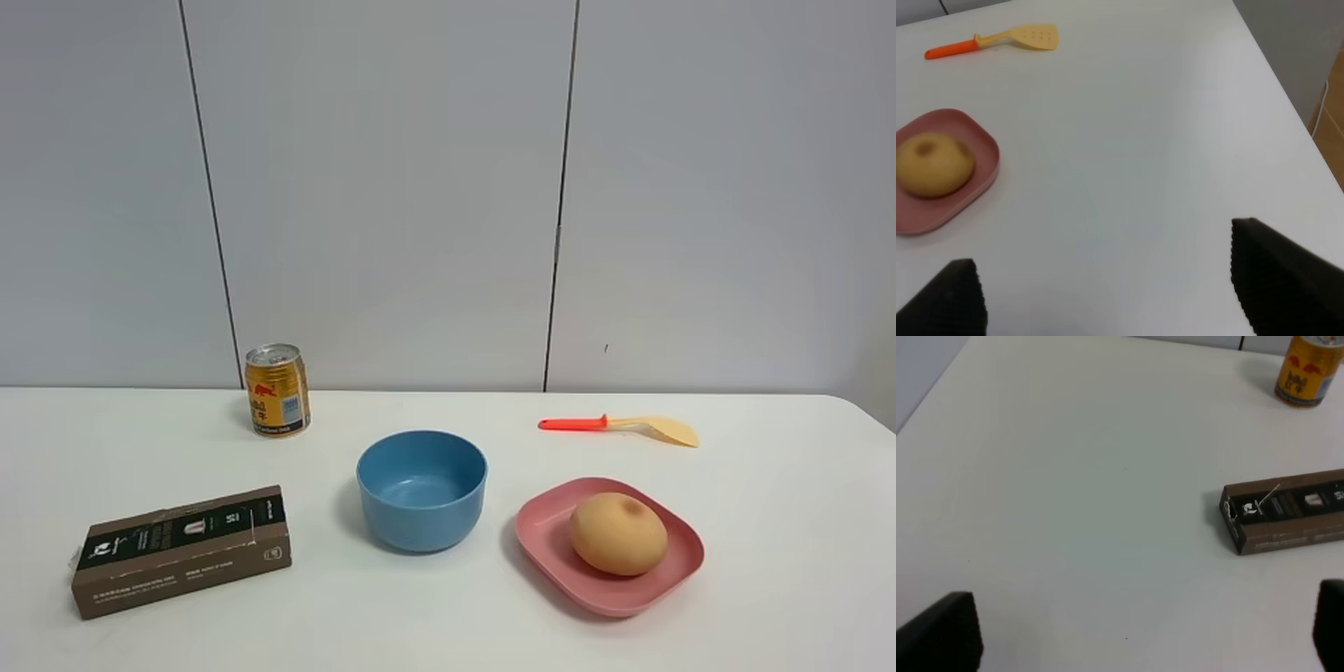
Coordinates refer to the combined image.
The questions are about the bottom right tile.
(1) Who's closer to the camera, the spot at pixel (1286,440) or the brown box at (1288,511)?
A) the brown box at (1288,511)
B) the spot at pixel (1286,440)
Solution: A
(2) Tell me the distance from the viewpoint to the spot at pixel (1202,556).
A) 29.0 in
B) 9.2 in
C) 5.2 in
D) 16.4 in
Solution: D
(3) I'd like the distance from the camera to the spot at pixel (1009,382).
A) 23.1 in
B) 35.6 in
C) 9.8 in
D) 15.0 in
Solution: A
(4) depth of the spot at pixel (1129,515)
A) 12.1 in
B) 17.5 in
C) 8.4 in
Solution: B
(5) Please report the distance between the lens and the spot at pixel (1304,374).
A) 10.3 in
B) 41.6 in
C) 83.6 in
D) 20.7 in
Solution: D
